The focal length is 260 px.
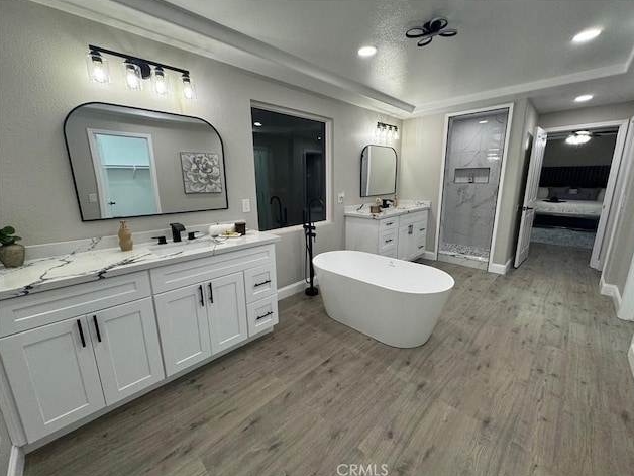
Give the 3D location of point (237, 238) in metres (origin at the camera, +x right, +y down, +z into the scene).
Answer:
(-0.67, 0.00, 2.18)

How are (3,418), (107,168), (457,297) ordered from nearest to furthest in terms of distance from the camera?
(3,418) < (107,168) < (457,297)

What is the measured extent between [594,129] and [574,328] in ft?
11.0

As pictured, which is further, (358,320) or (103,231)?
(358,320)

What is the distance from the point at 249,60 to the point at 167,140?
0.96m

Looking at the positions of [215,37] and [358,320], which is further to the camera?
[358,320]

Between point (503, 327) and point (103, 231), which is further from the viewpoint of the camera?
point (503, 327)

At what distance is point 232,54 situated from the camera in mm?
2052

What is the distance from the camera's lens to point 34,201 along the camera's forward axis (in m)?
1.58

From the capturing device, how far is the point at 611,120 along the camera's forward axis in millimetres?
3505

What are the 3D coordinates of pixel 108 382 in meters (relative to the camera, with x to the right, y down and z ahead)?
(-1.20, 0.83, 1.50)

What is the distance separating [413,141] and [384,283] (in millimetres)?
2762

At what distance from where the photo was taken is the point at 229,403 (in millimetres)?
1682

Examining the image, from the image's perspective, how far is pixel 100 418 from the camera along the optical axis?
1.58 meters

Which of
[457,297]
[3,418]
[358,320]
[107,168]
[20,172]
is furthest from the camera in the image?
[457,297]

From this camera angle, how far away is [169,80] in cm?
198

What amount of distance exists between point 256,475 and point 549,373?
2.11m

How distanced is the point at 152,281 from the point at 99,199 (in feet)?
2.46

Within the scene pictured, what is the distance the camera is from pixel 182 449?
1403mm

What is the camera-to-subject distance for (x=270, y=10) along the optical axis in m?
1.69

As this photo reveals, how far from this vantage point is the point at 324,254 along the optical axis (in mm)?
2942

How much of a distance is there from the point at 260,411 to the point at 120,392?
839 millimetres

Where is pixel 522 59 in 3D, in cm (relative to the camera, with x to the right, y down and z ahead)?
(189, -164, 234)
